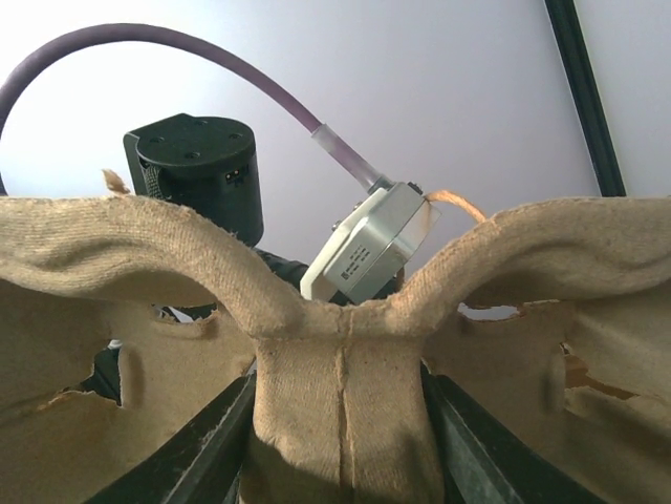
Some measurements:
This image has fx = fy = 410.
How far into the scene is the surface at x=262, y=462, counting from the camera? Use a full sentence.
Seen from the camera, the surface at x=262, y=462 lies at a depth of 7.2 cm.
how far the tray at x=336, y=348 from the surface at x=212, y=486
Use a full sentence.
Taking depth into account, the tray at x=336, y=348 and the surface at x=212, y=486 are 3.0 cm apart.
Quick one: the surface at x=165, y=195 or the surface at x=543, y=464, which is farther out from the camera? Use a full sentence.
Of the surface at x=543, y=464 and the surface at x=165, y=195, the one farther from the camera is the surface at x=165, y=195.
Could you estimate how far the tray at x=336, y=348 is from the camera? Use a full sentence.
The scene depth at the tray at x=336, y=348 is 7.3 cm.
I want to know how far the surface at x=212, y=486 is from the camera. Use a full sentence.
The depth of the surface at x=212, y=486 is 6.6 cm.
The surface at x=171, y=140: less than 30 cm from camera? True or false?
true
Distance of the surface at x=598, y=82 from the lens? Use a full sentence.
The distance between the camera and the surface at x=598, y=82 comes out to 73.5 cm.
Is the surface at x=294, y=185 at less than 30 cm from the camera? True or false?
false
